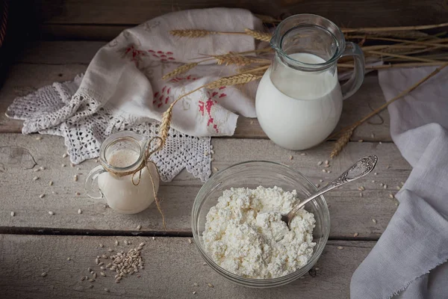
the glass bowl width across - 169 millimetres
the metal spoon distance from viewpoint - 892 millimetres
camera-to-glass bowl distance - 971 millimetres
